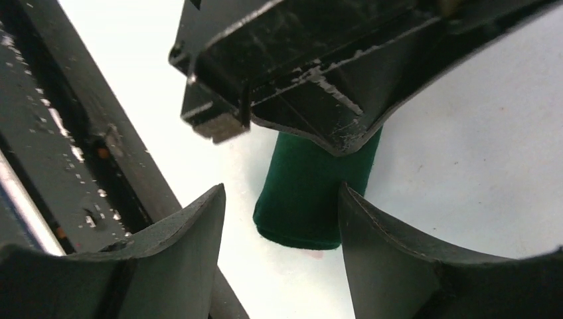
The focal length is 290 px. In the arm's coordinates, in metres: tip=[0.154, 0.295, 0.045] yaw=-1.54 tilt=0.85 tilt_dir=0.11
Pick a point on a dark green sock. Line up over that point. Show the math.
Dark green sock: at (296, 211)
Spot straight below the gripper: (280, 192)
Offset right in the picture ≈ 0.008 m
Offset up in the picture ≈ -0.008 m
Picture right, in the arm's axes = (cos(yaw), sin(yaw)) = (cos(-1.54), sin(-1.54)) = (0.031, -1.000)
Picture up, in the arm's axes = (-sin(yaw), cos(yaw)) = (1.000, 0.031)
Move = offset right × picture right + offset up × picture up = 0.008 × (0.031, -1.000) + (-0.008) × (1.000, 0.031) = (-0.008, -0.008) m
Target = tip + move = (0.154, 0.295) + (-0.008, -0.008) = (0.146, 0.287) m
Distance to move = √((-0.008)² + (-0.008)²) = 0.011 m
Lined up before moving (within 0.02 m)? 0.011 < 0.02, so yes
